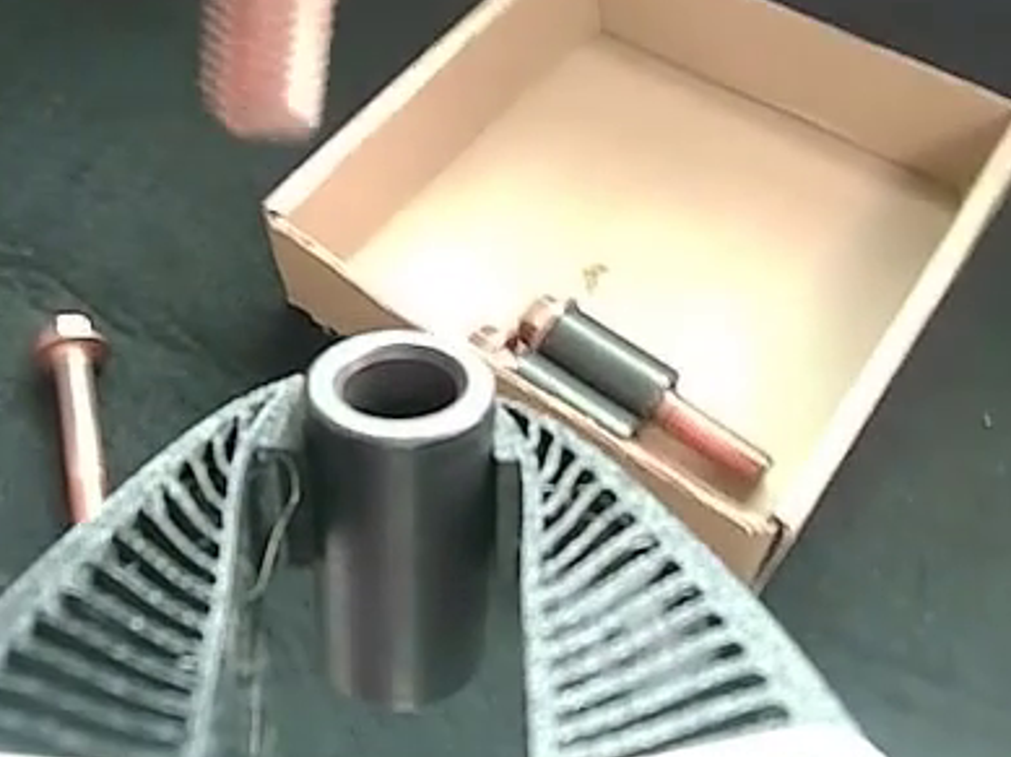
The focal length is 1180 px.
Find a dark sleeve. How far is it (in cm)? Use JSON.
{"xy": [401, 526], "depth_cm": 11.8}
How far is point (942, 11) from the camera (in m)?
0.416
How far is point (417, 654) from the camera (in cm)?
12.7
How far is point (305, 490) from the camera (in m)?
0.122
